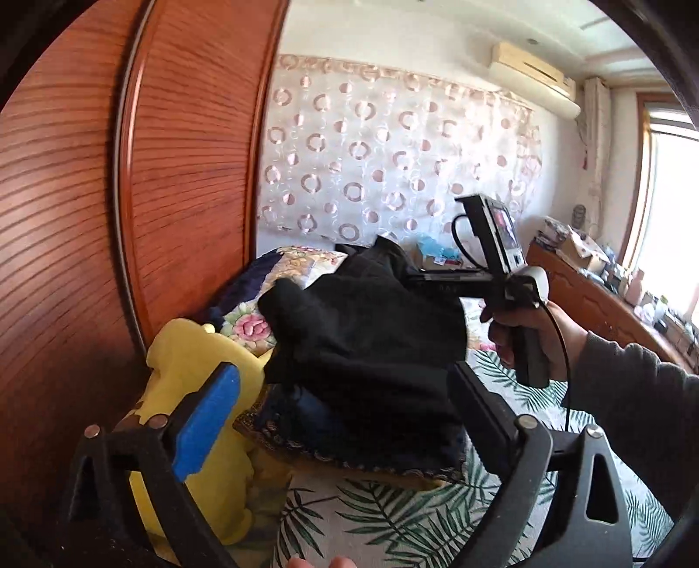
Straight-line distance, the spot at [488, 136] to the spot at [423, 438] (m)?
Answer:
2.2 m.
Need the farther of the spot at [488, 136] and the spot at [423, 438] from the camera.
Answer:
The spot at [488, 136].
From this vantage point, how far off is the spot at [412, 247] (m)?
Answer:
2.0 m.
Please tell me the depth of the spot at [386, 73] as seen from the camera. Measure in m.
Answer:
1.4 m.
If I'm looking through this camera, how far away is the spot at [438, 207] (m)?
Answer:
1.9 m.
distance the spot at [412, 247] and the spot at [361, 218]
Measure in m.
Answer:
0.4 m.
